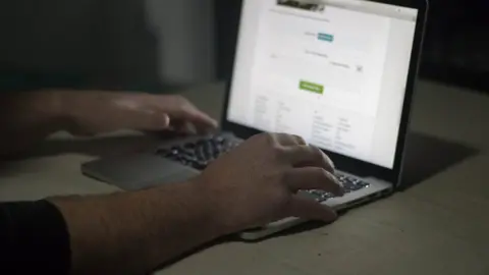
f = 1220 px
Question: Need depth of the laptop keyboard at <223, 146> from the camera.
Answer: Roughly 1.39 metres

